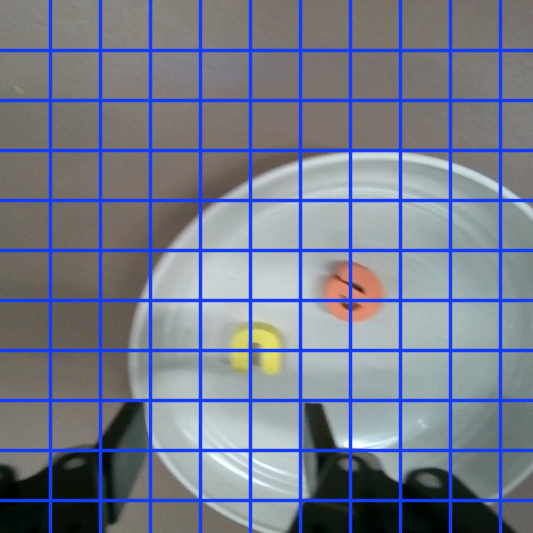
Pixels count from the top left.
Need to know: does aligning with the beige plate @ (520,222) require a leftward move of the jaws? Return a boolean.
false
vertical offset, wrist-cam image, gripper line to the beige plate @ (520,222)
77 millimeters up in the tool frame.
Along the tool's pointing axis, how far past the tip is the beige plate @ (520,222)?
13 millimeters.
